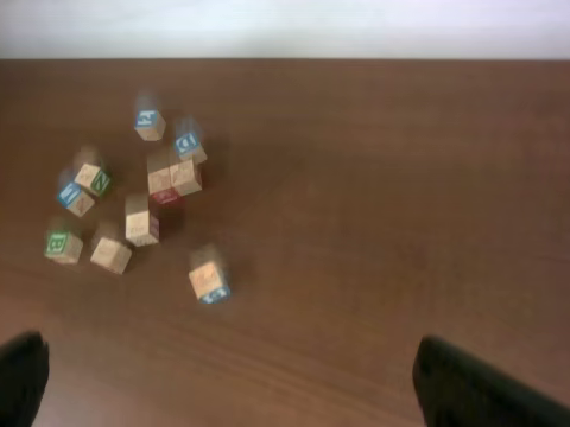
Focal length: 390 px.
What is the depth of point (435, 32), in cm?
45.6
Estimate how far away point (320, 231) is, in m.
0.414
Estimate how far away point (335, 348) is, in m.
0.359
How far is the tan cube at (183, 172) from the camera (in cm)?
48.5
